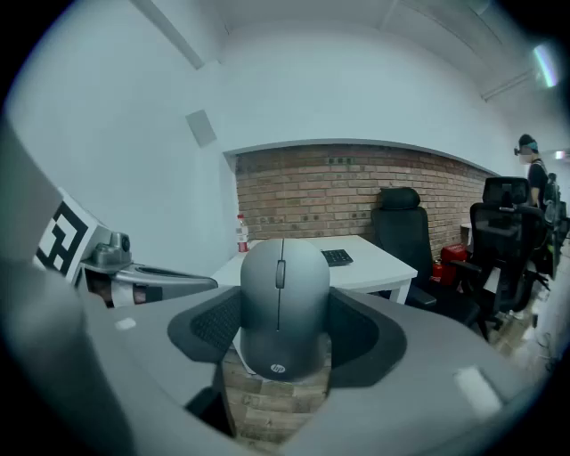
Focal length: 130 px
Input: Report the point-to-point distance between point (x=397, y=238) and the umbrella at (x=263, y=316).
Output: No umbrella in this image.
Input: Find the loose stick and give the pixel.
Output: No loose stick visible.
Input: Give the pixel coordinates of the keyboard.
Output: (x=337, y=258)
